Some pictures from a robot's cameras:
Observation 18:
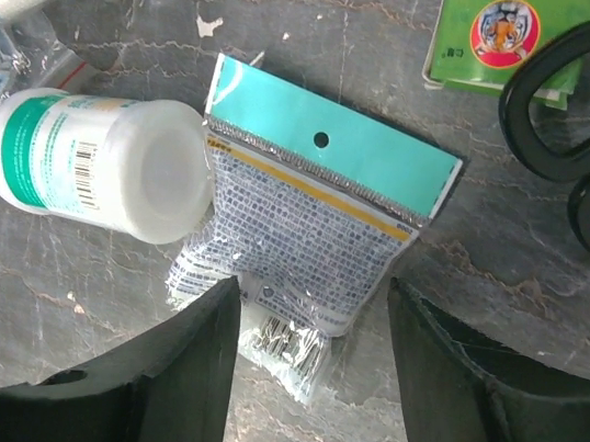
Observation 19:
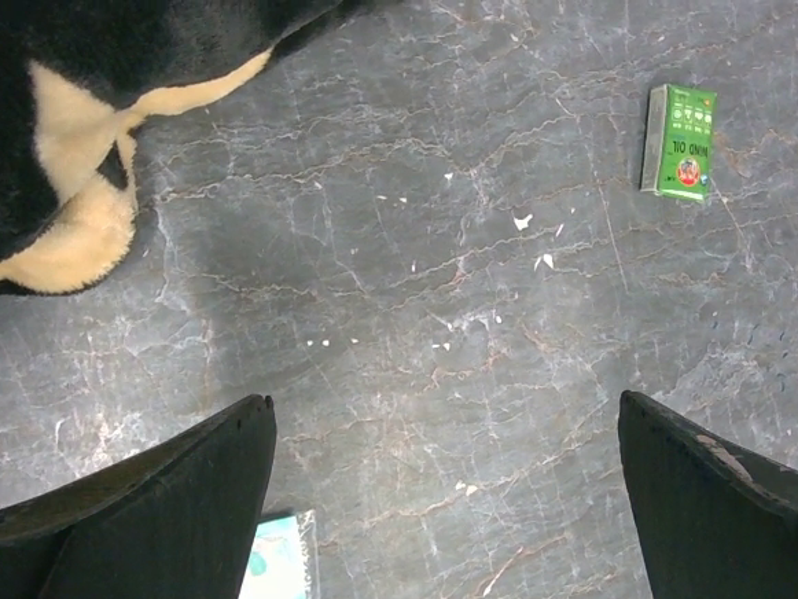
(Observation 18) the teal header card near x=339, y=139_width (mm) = 19
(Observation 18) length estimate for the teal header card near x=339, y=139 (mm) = 79
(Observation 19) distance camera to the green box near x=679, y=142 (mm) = 317
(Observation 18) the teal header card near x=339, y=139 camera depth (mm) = 142
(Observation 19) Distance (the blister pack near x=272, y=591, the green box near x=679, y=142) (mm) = 307
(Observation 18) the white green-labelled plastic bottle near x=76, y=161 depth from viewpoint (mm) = 139
